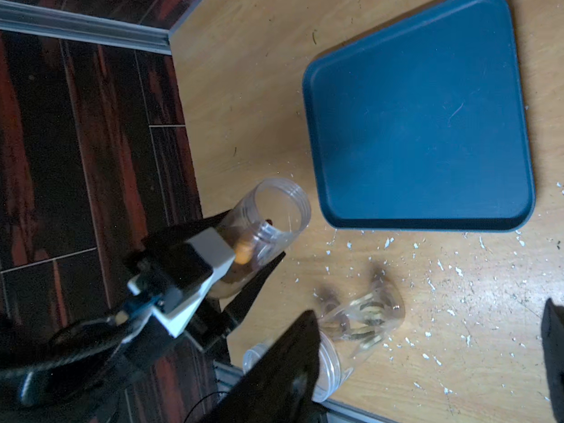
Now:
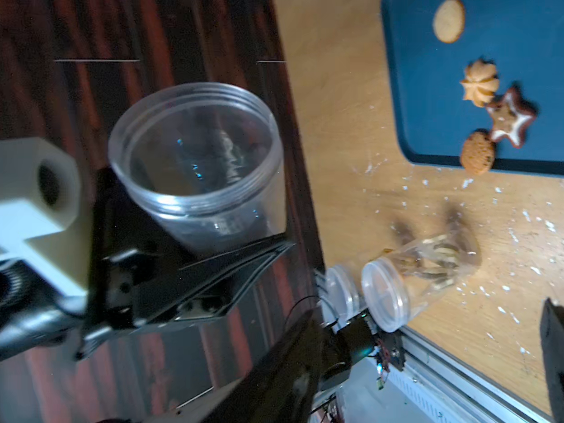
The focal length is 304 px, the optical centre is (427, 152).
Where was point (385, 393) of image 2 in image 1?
out of view
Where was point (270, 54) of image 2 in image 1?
[165, 118]
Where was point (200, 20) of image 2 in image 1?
[72, 81]
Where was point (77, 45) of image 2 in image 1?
out of view
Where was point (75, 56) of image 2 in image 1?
out of view
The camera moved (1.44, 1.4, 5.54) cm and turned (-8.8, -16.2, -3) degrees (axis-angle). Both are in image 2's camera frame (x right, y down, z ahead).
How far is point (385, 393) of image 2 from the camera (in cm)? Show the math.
Same point in image 1: out of view, so can't triangulate
Estimated depth: about 60.5 cm
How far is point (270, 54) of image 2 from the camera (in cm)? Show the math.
Same point in image 1: (165, 118)
Lens distortion: small, but non-square pixels can throw off triangulation
Estimated depth: about 78.9 cm
